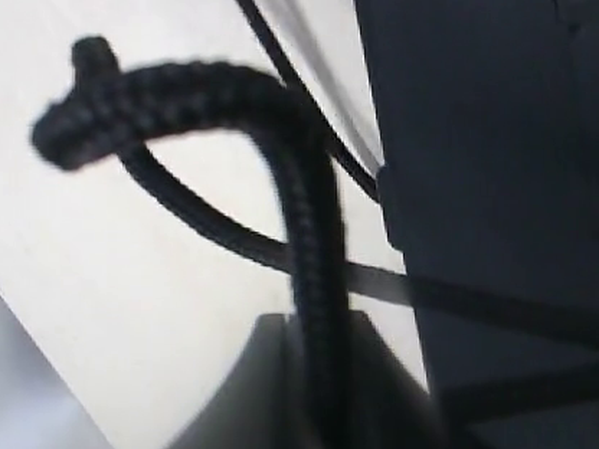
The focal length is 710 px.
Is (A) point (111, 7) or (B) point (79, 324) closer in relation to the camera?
(A) point (111, 7)

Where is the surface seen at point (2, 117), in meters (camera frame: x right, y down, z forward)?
(-0.165, -0.060, 0.399)

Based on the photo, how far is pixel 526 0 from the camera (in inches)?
7.54

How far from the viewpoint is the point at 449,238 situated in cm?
22.4

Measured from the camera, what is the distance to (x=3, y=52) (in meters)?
0.38

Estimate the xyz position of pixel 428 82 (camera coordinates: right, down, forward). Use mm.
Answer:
(39, -43, 212)

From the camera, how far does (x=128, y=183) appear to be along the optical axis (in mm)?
368

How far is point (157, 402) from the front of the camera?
1.350 ft

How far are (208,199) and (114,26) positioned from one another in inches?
3.68

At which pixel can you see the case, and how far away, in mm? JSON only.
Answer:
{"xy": [543, 85], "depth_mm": 197}

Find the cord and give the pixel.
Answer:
(307, 258)

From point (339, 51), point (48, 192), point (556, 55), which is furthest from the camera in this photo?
point (48, 192)

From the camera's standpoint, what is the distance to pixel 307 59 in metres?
0.30

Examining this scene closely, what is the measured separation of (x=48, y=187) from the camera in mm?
399

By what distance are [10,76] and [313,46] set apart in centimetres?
18.6

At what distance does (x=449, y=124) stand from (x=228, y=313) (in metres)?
0.19

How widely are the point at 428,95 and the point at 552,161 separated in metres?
0.04

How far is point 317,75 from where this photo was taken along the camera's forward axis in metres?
0.30
